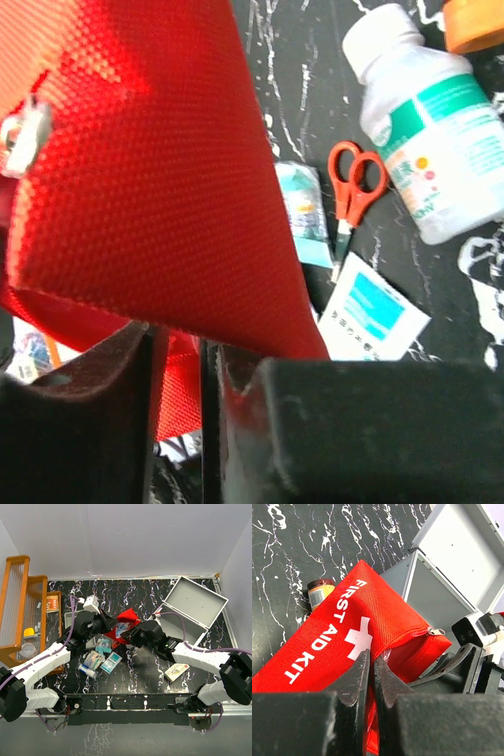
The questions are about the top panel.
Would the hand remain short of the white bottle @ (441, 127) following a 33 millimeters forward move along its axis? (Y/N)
Y

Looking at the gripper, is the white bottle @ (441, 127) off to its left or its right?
right

